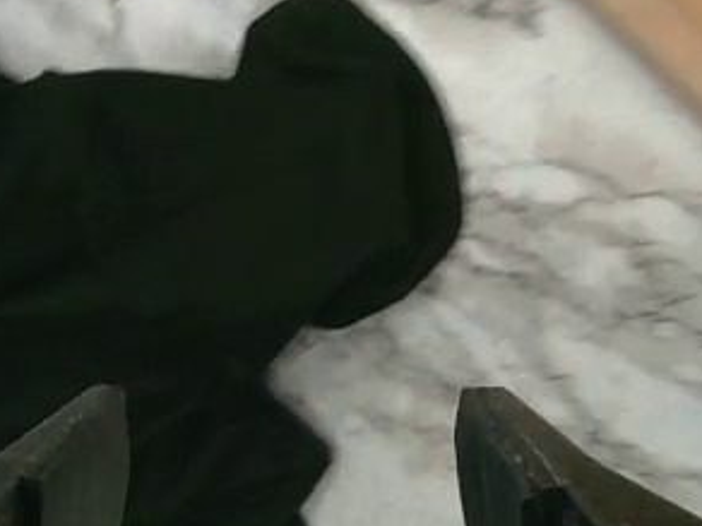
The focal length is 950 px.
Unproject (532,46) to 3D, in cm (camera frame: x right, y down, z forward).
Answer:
(6.6, -7.9, 35.0)

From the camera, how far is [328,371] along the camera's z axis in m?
0.377

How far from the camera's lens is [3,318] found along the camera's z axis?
30.8 centimetres

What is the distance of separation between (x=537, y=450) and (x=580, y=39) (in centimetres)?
26.0

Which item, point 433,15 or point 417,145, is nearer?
point 417,145

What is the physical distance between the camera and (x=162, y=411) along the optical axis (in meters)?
0.350

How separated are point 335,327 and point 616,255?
10.5 cm

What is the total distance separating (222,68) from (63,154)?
10.8 cm

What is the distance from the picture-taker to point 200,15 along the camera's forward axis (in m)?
0.423

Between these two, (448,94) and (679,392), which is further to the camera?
(448,94)

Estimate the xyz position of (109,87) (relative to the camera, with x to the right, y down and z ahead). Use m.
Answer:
(-0.090, -0.065, 0.351)

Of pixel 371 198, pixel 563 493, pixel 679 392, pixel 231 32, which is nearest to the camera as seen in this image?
pixel 563 493

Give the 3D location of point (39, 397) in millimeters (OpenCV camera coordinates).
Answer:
(-105, 45, 315)

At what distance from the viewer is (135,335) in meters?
0.329

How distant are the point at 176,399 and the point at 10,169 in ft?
0.329

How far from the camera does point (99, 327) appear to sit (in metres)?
0.323

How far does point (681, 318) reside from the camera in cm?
31.7

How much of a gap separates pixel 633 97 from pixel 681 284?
0.221 ft

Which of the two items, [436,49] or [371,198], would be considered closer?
[371,198]

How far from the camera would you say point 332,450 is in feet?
1.220

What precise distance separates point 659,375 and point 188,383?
16.4 cm

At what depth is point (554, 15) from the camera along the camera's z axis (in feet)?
1.139

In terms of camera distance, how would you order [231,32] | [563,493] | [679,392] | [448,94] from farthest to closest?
[231,32] → [448,94] → [679,392] → [563,493]
